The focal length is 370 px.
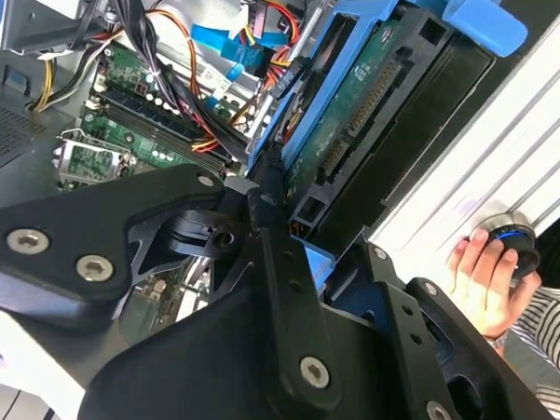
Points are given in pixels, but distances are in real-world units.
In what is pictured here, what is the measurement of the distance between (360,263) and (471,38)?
0.069m

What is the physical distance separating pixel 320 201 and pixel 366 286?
2.9 centimetres

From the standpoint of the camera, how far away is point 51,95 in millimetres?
355

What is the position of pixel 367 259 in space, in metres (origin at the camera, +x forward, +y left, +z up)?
(0.117, -0.028, -0.016)

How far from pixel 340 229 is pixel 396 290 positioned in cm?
2.9

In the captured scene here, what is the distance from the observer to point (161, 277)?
1.514 ft

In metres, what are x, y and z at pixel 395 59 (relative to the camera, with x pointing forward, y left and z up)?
(0.098, -0.031, 0.040)

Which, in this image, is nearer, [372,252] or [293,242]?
[293,242]

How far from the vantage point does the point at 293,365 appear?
0.202 feet

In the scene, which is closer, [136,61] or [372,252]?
[372,252]

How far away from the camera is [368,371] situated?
0.077 meters

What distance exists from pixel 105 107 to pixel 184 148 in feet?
0.270

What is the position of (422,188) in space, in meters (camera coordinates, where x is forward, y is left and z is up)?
(0.431, -0.166, 0.025)

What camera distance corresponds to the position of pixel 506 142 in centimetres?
40.2

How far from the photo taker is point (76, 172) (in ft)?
1.332

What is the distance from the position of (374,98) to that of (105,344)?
8.8 cm

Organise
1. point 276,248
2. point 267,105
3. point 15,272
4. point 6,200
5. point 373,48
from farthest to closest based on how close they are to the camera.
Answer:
point 6,200 → point 267,105 → point 373,48 → point 276,248 → point 15,272

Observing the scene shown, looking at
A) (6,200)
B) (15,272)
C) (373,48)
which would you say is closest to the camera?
(15,272)

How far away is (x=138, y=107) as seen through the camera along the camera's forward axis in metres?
0.348

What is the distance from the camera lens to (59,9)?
0.645 ft

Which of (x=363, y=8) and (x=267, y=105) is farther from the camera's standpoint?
(x=267, y=105)

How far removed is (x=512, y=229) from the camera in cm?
42.9

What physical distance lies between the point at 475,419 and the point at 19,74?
45.2cm
